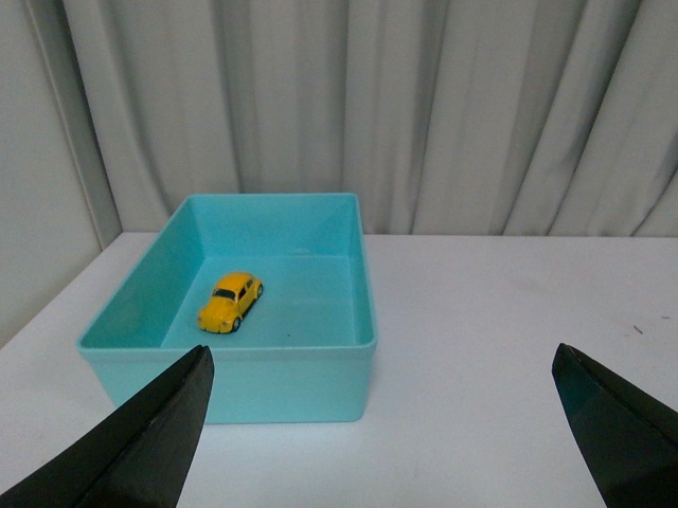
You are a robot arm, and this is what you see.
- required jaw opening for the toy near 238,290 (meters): 0.05
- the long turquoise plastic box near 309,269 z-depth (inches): 24
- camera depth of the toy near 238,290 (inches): 19
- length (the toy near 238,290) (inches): 3
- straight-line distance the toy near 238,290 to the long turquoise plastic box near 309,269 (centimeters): 15
